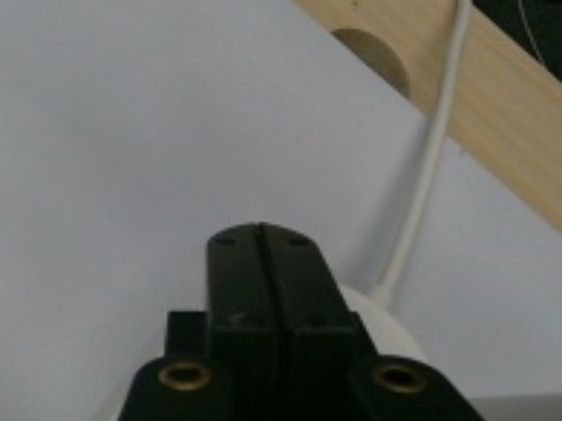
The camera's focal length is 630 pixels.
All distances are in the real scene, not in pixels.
### Kindly provide the distance between point column 335, row 174 and point column 278, row 131.
2.8cm

### Kindly provide the distance between point column 508, row 344 and point column 185, row 419.
21.7cm

### Kindly provide the distance between point column 292, row 399 and point column 425, row 82.
26.1cm

### Distance from camera to point column 185, row 419: does it exceed 10cm?
No

### Between point column 425, row 82 and point column 335, row 174, which is nearer the lens?
Point column 335, row 174

### Report the depth value at point column 508, row 344.
25.5cm

